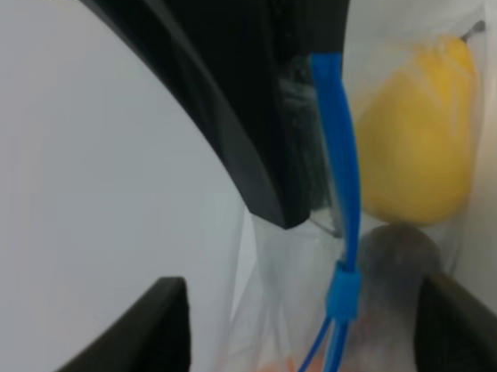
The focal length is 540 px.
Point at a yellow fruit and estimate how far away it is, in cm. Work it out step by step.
Position in the image: (419, 142)
Edges: (414, 52), (414, 222)
Apparent span = 222 − 52 = 170 px
True span ≈ 6.9 cm
Depth = focal length × true span / apparent span = 540 × 6.9 / 170 = 21.9 cm
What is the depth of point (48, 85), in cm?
40.1
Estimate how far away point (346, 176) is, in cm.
11.2
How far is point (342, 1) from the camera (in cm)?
10.5
